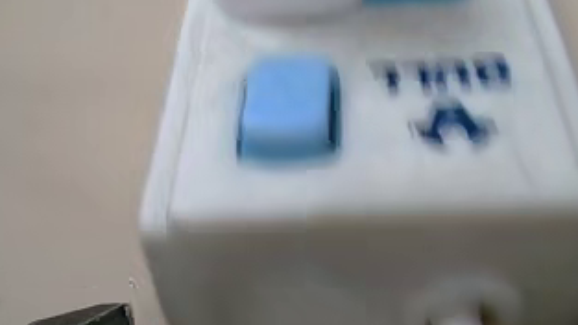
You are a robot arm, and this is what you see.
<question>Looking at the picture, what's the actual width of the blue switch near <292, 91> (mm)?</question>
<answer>12</answer>
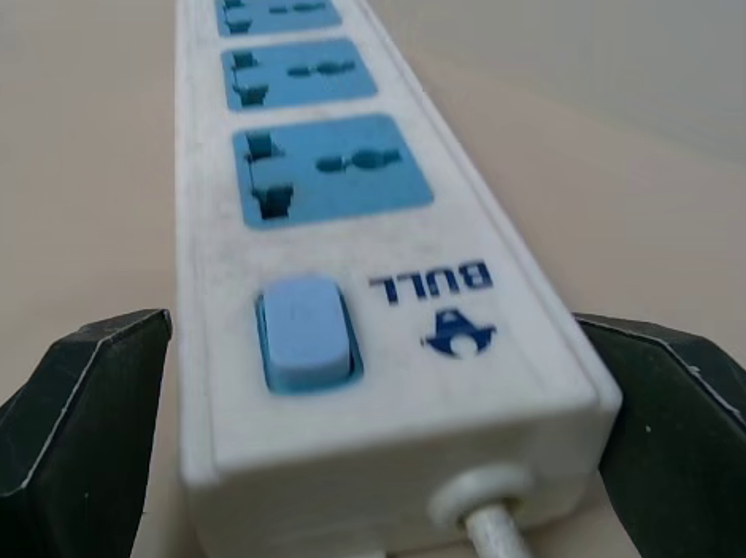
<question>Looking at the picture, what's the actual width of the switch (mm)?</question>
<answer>11</answer>
